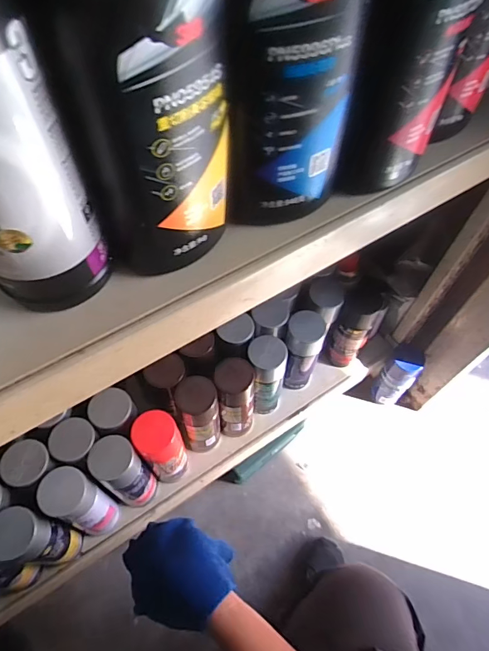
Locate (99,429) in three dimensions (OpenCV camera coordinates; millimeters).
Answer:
(-207, 150, 613)

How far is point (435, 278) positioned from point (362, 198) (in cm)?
40.0

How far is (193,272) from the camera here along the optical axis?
32.1 cm

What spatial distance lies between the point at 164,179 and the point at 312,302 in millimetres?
510

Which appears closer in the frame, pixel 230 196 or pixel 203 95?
pixel 203 95

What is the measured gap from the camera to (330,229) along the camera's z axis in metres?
0.350

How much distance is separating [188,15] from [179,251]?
0.144 meters

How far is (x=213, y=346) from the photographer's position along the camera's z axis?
26.74 inches

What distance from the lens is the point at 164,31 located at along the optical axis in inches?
7.47

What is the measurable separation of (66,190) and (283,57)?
14.4cm

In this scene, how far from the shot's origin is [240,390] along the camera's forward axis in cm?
65.4

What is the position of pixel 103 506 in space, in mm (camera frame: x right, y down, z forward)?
(-215, 276, 650)

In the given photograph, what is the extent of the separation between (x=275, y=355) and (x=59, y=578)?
49.5cm

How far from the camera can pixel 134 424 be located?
607 millimetres

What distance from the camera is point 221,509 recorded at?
0.908m

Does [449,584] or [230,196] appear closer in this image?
[230,196]

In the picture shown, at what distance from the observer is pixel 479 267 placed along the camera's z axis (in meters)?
0.663

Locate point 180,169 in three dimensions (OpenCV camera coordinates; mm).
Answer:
(-38, -92, 254)

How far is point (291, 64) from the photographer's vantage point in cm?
24.6

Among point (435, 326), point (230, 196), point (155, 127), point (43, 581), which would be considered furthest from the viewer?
point (435, 326)

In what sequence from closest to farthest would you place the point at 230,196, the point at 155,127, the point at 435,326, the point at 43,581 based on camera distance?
the point at 155,127, the point at 230,196, the point at 43,581, the point at 435,326

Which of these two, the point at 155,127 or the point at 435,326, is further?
the point at 435,326

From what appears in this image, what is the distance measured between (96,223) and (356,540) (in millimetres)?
2629
